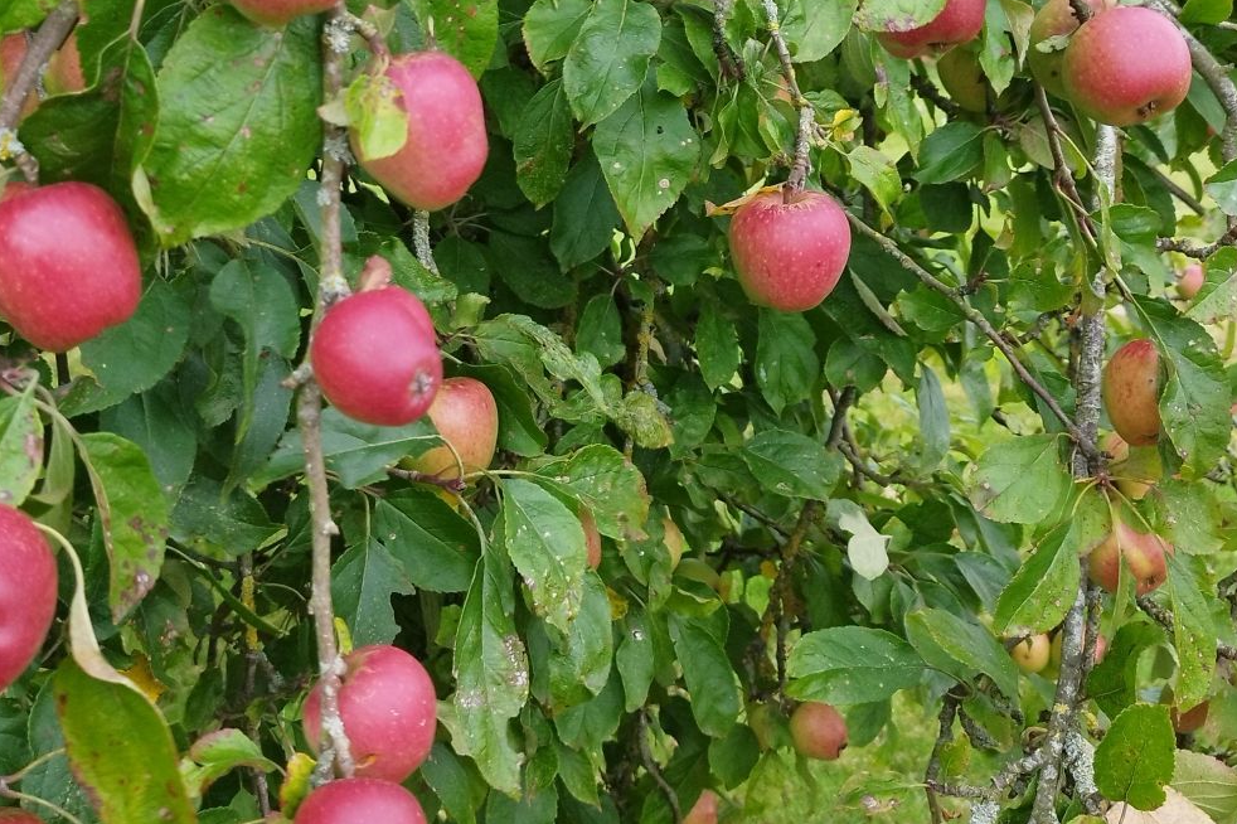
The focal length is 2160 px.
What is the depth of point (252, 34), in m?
0.612
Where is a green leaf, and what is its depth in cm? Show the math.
Position in the image: (229, 126)
Edges: (174, 245), (290, 20)
Span in the image = sqrt((290 - 174)^2 + (245 - 20)^2) = 253 px
Real span ≈ 7.0 cm
Distance = focal length * real span / span in the image = 2160 * 7.0 / 253 = 59.8 cm
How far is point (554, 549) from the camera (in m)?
0.814
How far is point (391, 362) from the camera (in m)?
0.613
